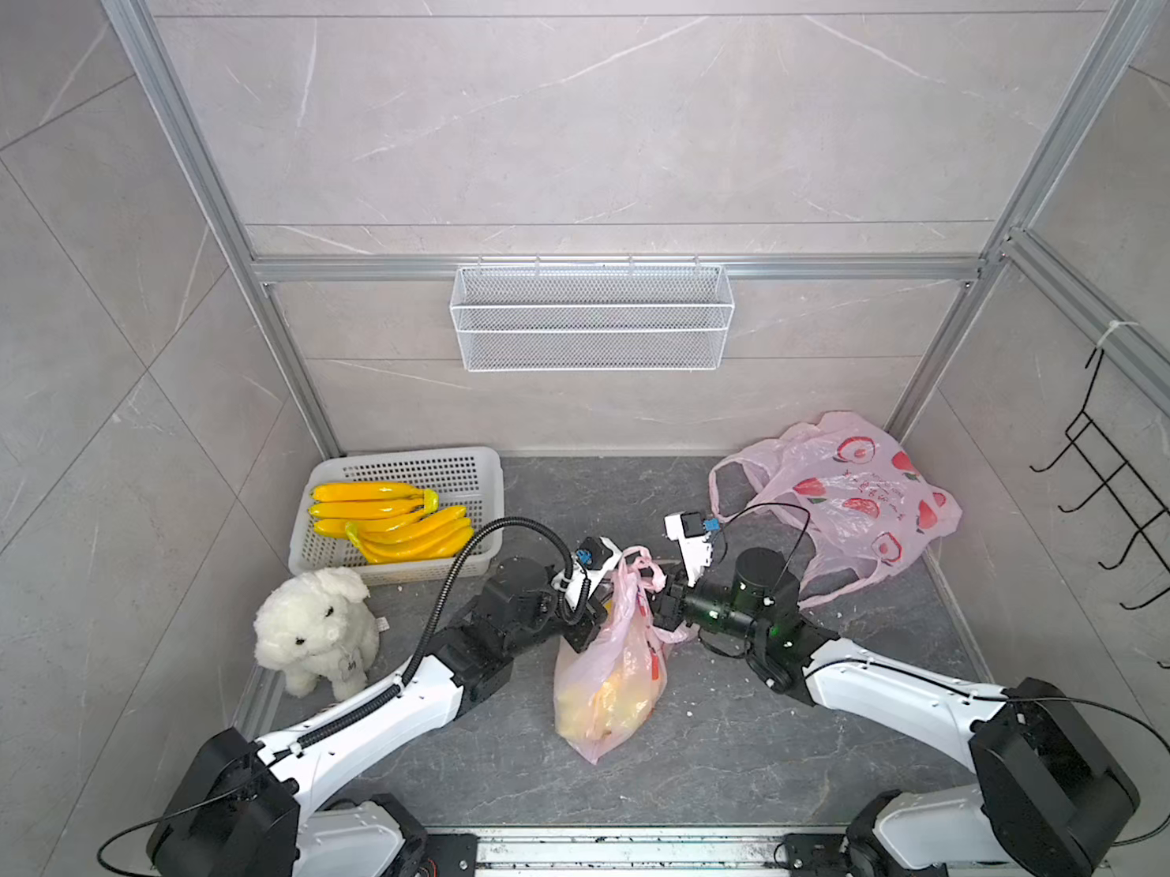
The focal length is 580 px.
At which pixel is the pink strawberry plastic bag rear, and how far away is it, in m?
(860, 503), 1.041 m
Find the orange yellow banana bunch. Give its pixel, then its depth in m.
(387, 523), 1.069 m
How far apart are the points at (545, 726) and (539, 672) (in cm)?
8.9
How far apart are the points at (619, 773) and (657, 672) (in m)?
0.163
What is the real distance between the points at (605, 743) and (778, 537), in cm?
53.6
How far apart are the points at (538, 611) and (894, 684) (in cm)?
35.7
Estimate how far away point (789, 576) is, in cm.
63.0
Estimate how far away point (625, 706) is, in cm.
78.2
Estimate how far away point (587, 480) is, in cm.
118.3
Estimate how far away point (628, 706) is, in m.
0.782
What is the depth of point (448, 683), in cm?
56.0
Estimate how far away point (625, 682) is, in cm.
77.7
